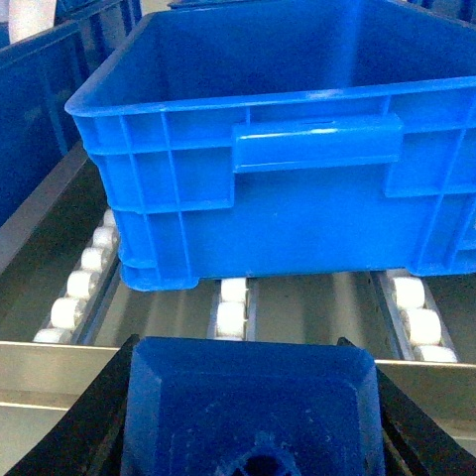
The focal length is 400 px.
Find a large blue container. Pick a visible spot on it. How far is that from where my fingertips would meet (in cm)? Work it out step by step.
Where the fingertips would meet: at (241, 337), depth ≈ 10.0 cm
Large blue container: at (223, 409), depth ≈ 6.2 cm
Ahead = object depth - fingertip depth = 6.2 - 10.0 = -3.8 cm
Right of the fingertips ≈ -0.6 cm
Down from the fingertips ≈ 0.3 cm
Total distance = √(ahead² + right² + down²) = √((-3.8)² + (-0.6)² + 0.3²) = 3.9 cm
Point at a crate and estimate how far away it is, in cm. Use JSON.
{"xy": [283, 136], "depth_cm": 23.8}
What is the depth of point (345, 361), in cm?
6.7
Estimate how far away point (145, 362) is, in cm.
6.7
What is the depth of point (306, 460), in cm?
6.0
